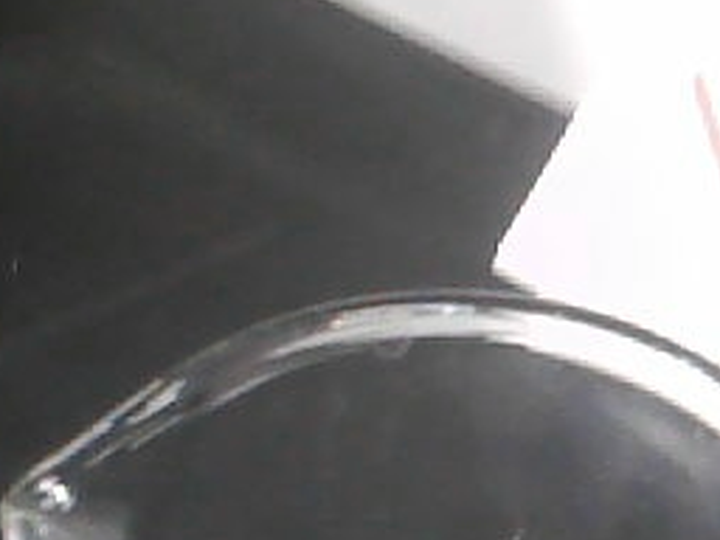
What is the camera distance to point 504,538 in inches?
4.67

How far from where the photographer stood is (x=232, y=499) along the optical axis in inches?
4.56

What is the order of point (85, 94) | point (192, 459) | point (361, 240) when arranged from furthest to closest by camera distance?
point (85, 94) > point (361, 240) > point (192, 459)

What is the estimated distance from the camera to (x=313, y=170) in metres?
0.743

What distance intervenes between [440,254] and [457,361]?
56.9cm

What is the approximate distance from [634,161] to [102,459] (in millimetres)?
494

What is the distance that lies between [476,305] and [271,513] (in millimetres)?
24

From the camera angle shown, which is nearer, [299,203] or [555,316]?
[555,316]

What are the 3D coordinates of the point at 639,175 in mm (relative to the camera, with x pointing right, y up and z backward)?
(119, 40, -587)

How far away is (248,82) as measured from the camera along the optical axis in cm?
82.6

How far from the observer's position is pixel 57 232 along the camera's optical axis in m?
0.682

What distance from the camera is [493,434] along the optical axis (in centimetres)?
11.7

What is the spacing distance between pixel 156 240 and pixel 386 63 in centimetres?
24.1

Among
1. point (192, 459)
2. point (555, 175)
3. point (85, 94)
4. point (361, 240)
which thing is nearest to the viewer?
point (192, 459)

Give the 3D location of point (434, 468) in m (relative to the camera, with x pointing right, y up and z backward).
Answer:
(0.006, -0.017, -0.118)

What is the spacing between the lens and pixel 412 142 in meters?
0.775

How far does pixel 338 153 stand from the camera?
76.2 centimetres

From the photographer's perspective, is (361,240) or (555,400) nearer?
(555,400)

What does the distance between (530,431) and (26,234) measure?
589 mm

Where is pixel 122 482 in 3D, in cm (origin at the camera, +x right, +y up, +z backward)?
(-1.9, -1.7, -11.2)

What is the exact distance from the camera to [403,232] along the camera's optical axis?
2.292 ft

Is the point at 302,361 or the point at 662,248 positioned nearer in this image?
the point at 302,361
